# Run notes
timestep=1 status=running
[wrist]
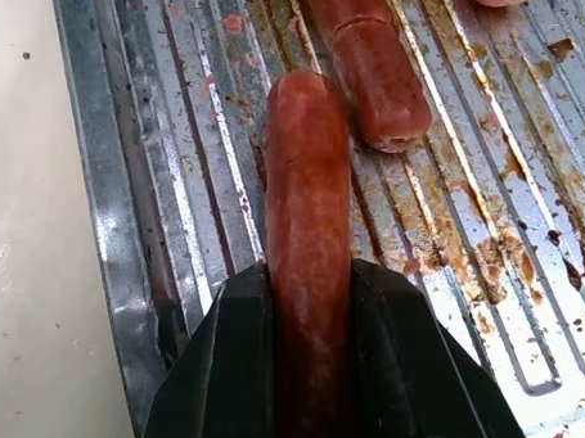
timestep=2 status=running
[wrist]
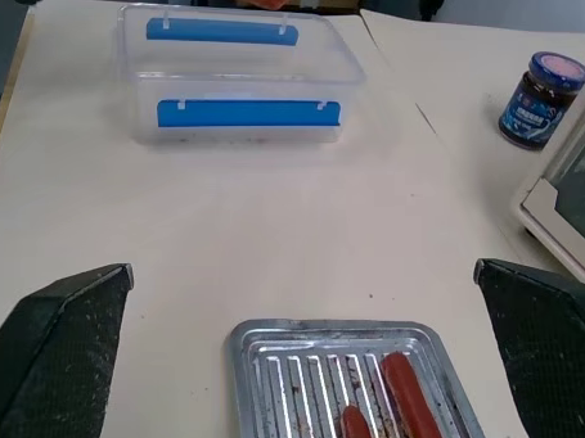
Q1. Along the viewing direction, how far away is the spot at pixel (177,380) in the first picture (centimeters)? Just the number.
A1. 6.6

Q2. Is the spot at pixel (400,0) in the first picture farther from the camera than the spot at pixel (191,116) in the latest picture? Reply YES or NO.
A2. NO

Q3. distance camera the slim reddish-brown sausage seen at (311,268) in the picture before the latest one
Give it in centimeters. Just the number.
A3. 8.6

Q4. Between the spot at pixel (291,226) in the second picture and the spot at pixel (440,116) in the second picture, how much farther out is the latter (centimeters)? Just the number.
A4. 15.3

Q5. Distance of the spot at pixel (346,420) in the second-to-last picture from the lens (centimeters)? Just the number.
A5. 8.1

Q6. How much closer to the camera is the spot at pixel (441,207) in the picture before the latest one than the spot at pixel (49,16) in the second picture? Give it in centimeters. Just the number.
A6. 40.1

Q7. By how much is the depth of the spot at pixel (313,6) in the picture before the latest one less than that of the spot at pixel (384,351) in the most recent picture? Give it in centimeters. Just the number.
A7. 16.4

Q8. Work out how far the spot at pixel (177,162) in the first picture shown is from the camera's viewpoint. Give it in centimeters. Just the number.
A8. 12.5

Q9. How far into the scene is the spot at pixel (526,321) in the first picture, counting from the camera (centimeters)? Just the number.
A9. 11.9

